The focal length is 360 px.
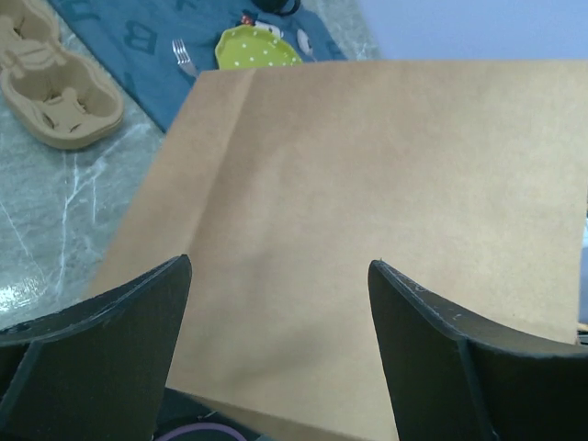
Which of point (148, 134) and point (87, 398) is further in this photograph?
point (148, 134)

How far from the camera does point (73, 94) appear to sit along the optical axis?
439 mm

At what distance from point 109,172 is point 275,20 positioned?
46.7 centimetres

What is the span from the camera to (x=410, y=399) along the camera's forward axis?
9.6 centimetres

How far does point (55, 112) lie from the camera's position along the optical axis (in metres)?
0.423

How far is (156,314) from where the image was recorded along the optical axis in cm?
11.3

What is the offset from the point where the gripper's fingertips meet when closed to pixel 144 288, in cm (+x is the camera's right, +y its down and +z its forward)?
(-3.8, 0.2, -4.3)

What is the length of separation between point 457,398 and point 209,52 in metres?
0.642

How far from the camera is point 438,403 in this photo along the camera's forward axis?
0.078m

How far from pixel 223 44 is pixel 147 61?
0.463ft

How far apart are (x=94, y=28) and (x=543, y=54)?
781 mm

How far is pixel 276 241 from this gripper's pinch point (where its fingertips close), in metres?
0.132

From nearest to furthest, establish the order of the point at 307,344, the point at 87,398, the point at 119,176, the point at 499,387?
the point at 499,387, the point at 87,398, the point at 307,344, the point at 119,176

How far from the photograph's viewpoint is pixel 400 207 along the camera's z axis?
10.61 inches

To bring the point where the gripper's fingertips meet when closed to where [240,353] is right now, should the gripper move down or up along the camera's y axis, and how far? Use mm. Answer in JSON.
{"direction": "down", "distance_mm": 74}

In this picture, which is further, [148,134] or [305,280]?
[148,134]

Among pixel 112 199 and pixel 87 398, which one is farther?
pixel 112 199

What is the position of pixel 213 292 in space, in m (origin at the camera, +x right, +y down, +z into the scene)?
(-0.061, 0.053, 0.275)

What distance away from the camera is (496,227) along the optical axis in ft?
0.814

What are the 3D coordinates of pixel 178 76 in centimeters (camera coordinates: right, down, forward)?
(-17.5, -22.4, 54.8)

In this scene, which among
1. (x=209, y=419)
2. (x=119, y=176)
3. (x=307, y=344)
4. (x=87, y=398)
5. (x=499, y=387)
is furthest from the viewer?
(x=119, y=176)

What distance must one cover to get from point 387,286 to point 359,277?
0.449 ft

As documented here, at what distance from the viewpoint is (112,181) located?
45.4 cm

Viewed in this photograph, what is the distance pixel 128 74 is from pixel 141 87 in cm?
2.5

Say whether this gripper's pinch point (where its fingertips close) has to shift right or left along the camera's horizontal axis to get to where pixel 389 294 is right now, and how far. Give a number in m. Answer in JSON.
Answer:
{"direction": "right", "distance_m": 0.038}

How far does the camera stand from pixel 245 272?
0.277 metres

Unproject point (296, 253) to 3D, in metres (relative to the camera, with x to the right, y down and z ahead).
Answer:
(0.003, 0.023, 0.273)
